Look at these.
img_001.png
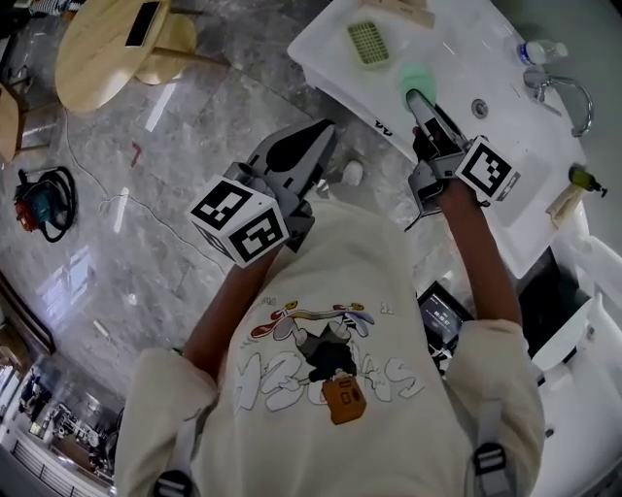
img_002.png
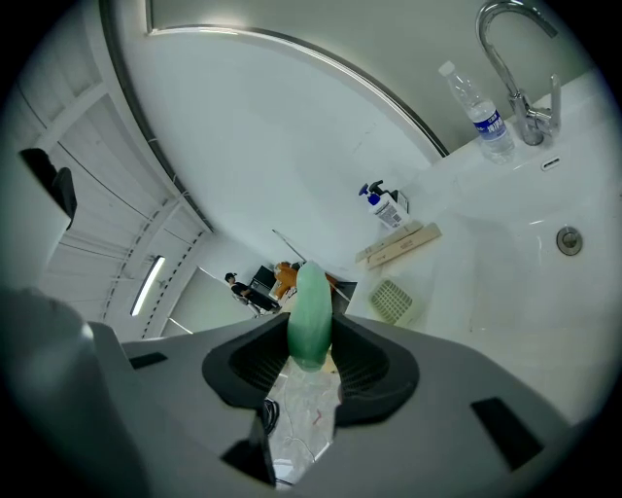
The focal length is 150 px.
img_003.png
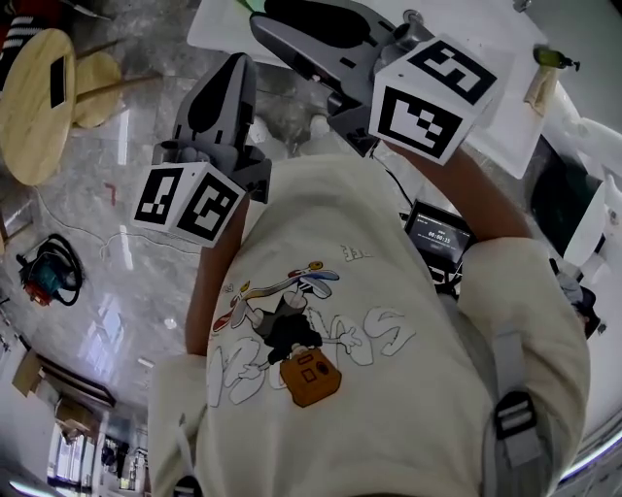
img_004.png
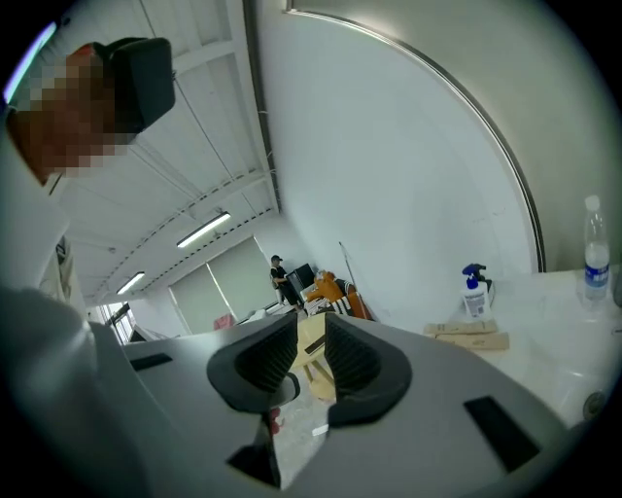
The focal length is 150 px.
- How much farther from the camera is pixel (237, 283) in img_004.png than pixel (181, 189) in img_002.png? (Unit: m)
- 2.262 m
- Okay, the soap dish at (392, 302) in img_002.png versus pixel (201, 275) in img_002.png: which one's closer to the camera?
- the soap dish at (392, 302) in img_002.png
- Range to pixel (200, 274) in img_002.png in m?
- 3.457 m
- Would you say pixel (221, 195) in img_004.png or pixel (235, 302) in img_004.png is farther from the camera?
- pixel (235, 302) in img_004.png
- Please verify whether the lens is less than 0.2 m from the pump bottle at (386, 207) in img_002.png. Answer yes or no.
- no
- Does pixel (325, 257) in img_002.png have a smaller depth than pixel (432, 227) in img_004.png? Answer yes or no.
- no
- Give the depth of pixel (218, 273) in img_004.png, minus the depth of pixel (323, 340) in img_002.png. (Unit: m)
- 3.937 m
